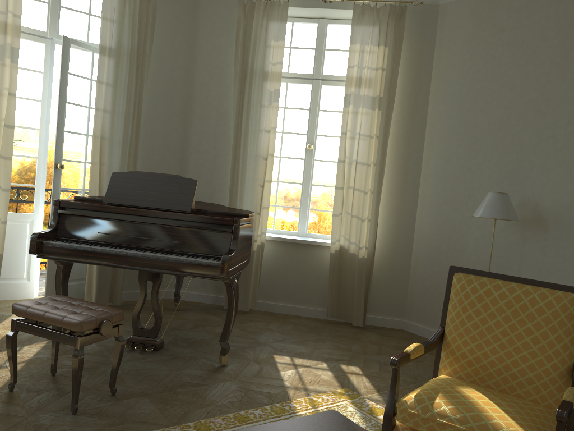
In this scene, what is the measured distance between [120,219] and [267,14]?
285 centimetres

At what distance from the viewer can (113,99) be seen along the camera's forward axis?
5036mm

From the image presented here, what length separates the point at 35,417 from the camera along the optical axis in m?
2.80

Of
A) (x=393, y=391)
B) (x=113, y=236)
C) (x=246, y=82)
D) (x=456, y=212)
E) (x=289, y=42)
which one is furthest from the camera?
(x=289, y=42)

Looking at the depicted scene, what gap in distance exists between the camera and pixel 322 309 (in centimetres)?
557

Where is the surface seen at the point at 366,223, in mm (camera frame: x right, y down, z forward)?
(844, 80, 5288)

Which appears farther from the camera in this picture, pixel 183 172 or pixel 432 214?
pixel 183 172

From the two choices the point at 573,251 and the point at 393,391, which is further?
the point at 573,251

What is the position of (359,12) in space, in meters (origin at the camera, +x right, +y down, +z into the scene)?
(0.75, -2.12, 5.20)

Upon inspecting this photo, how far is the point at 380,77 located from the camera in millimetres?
5217

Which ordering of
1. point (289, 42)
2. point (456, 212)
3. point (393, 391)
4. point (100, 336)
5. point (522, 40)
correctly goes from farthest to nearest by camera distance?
point (289, 42)
point (456, 212)
point (522, 40)
point (100, 336)
point (393, 391)

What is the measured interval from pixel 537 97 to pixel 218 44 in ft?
11.0

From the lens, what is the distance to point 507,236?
14.9 ft

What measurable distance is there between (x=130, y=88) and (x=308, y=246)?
99.4 inches

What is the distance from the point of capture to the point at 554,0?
4.29 m

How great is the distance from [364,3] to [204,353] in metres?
3.96

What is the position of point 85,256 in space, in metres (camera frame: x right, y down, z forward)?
(-1.47, 0.30, 3.64)

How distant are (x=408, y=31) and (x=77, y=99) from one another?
355 centimetres

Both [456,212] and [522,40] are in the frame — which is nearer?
[522,40]

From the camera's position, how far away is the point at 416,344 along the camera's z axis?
2.42 meters

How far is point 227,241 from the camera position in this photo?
3.69m

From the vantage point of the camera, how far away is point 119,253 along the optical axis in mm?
3597

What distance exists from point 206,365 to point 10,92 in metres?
3.02
